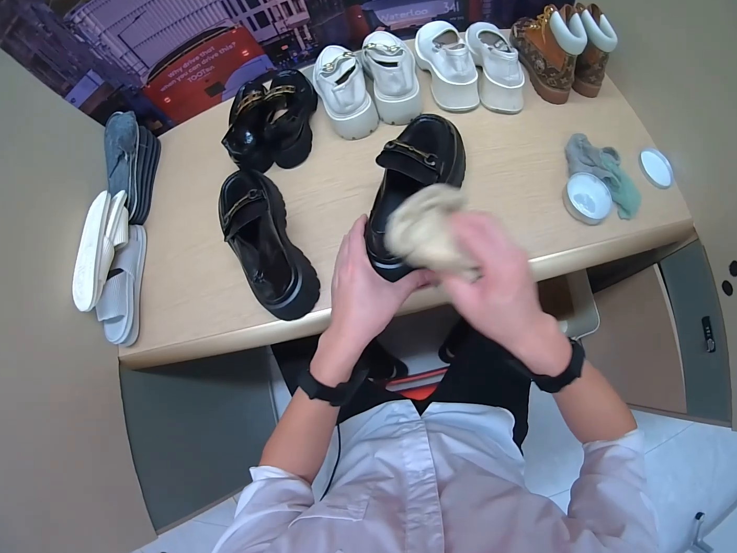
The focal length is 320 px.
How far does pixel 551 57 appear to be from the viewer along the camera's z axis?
400 millimetres

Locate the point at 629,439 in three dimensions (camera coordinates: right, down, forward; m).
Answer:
(0.318, 0.196, 0.257)

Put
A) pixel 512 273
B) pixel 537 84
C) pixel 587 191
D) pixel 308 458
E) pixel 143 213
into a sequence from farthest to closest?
pixel 143 213
pixel 537 84
pixel 587 191
pixel 308 458
pixel 512 273

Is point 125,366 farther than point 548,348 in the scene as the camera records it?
Yes

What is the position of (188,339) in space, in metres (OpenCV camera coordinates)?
(-0.320, 0.108, 0.502)

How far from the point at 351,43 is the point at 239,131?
324mm

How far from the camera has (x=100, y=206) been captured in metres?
0.47

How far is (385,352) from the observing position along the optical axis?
3.485ft

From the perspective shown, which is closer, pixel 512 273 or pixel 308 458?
pixel 512 273

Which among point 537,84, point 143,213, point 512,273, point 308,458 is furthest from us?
point 143,213

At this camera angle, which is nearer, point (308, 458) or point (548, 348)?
point (548, 348)

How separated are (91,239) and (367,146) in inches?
21.60

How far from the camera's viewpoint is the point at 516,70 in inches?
16.11

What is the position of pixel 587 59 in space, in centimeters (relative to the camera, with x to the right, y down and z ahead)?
(40.4, -41.5, 39.5)

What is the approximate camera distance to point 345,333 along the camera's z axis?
0.37 metres

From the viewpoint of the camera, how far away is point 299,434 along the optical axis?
364 mm

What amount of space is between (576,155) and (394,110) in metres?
0.32

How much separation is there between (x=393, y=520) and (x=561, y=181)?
1.715 ft

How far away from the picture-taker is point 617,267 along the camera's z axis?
2.341 ft

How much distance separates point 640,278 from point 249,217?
3.198 ft

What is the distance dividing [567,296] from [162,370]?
1.24 m

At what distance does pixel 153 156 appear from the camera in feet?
1.99

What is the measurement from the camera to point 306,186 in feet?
1.71
